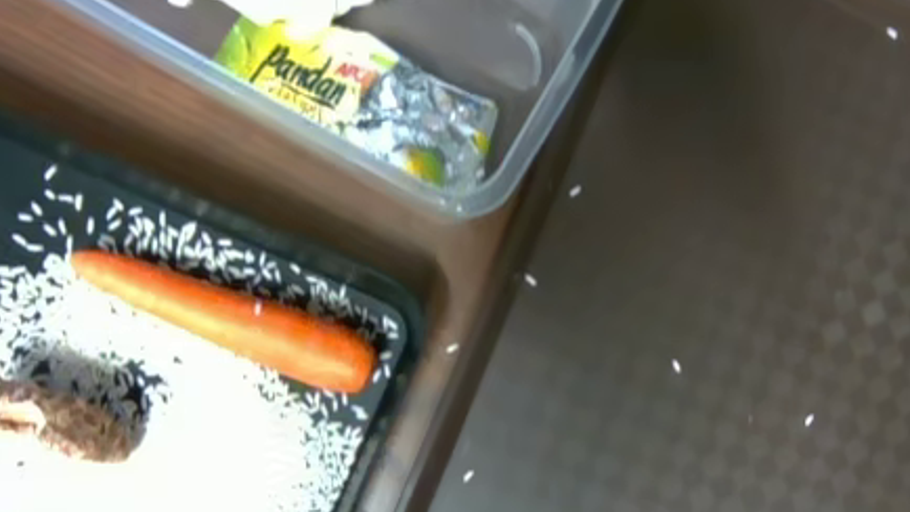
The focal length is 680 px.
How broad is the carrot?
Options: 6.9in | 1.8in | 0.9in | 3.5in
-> 0.9in
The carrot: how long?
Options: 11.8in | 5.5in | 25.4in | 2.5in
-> 5.5in
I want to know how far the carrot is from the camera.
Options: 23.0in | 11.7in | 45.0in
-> 11.7in
